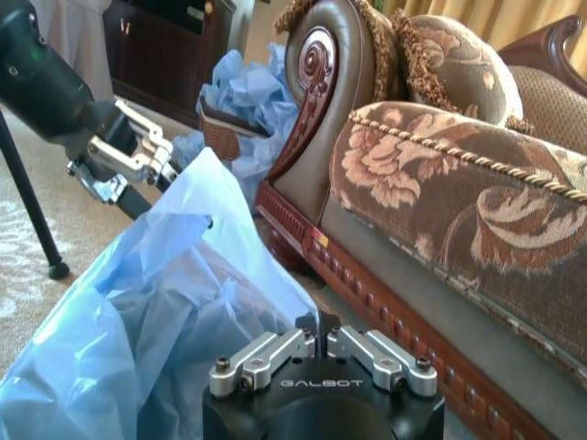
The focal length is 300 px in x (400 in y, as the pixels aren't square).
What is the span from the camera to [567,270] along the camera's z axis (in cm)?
40.3

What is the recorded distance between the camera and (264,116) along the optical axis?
1.352 meters

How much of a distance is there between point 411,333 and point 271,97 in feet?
3.312

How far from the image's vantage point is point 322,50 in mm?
796

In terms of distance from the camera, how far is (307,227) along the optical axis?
84.2 centimetres

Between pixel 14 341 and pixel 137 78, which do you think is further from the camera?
pixel 137 78

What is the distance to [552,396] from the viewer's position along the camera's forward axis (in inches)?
18.78

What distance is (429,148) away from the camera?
0.548 meters

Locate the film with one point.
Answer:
[157,302]

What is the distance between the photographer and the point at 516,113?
1.054 m

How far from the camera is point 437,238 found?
0.518m

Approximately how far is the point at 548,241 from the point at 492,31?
2.035m

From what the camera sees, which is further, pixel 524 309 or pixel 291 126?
pixel 291 126

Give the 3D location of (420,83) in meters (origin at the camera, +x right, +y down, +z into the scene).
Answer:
(0.286, -0.245, 0.685)

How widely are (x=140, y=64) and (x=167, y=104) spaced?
23.3cm

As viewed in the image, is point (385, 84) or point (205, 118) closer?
point (385, 84)

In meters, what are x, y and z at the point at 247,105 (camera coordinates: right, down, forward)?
(-0.223, -0.408, 1.353)

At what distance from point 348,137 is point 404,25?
0.291 metres
